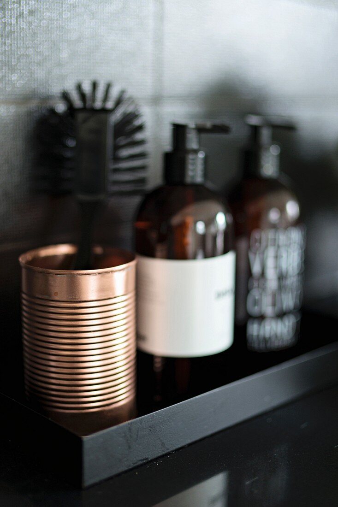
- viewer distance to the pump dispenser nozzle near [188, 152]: 64.2 cm.
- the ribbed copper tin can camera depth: 57.1 cm.
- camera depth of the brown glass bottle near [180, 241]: 63.0 cm.
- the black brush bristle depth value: 65.8 cm.
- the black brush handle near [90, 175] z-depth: 62.9 cm.
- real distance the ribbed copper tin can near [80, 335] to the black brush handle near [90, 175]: 12.2 cm.
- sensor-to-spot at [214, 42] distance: 74.8 cm.
